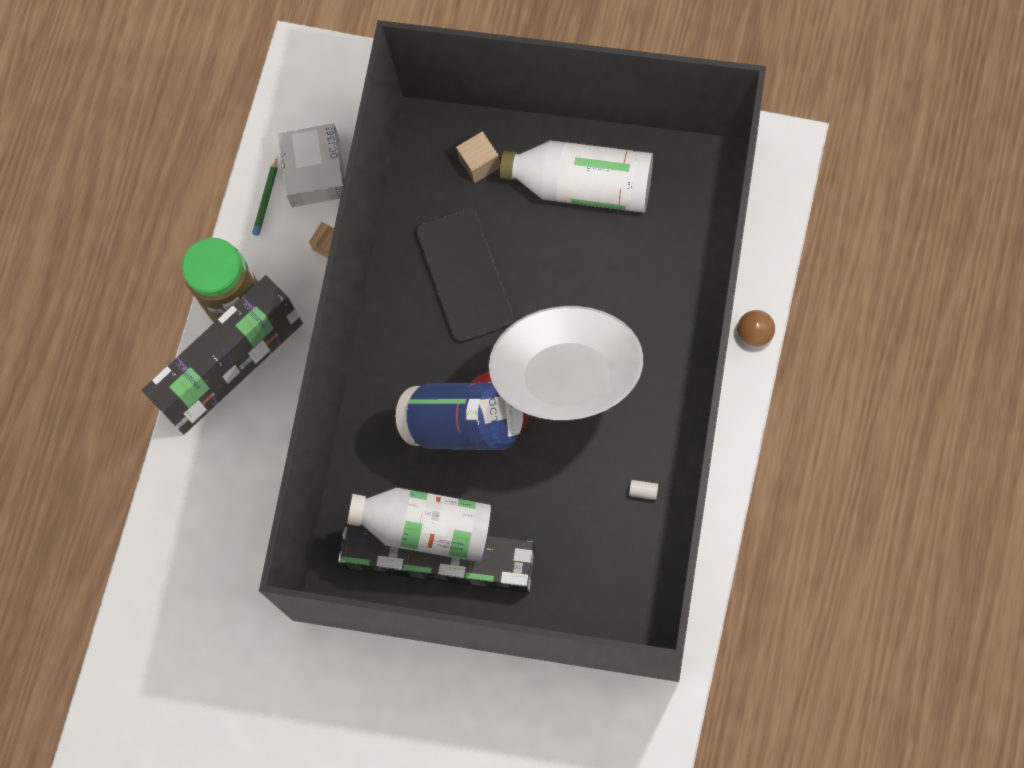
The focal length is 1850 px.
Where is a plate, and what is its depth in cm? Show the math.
Location: (566, 363)
Edge pixels: (489, 363), (642, 363)
Span in pixels = 642 - 489 = 153 px
Real span ≈ 15.0 cm
Depth = focal length × real span / span in pixels = 1850 × 15.0 / 153 = 181.4 cm
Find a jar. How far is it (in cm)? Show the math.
Location: (216, 275)
Edge pixels: (195, 244), (236, 301)
Span in pixels = √((236 - 195)² + (301 - 244)²) = 70 px
Real span ≈ 7.1 cm
Depth = focal length × real span / span in pixels = 1850 × 7.1 / 70 = 187.6 cm
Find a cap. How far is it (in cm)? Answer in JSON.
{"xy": [643, 489], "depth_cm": 189.4}
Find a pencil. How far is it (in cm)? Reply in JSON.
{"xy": [265, 198], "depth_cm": 203.1}
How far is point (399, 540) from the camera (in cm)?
181.5
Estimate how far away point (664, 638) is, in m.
1.866
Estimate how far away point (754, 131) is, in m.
1.836
